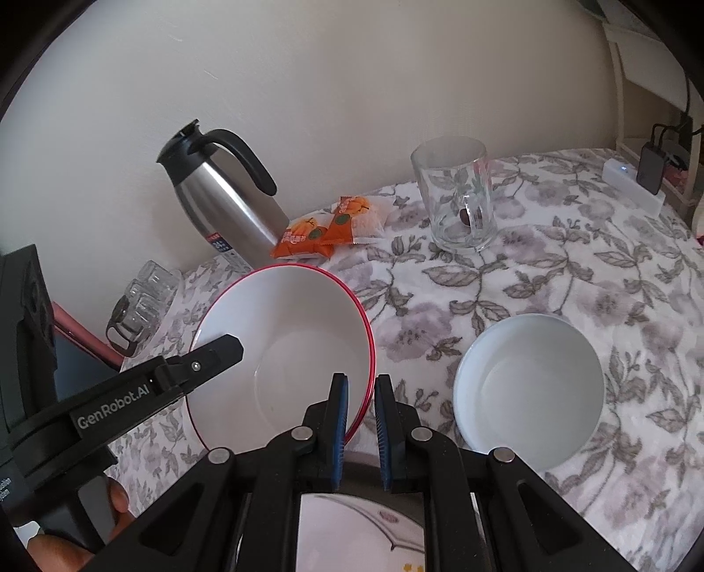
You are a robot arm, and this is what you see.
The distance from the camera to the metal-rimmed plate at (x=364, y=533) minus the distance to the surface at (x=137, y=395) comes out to 7.5 cm.
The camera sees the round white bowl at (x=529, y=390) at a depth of 16.9 cm.
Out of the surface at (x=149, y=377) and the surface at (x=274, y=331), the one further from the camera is the surface at (x=274, y=331).
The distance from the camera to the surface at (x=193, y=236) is 53.7 cm.
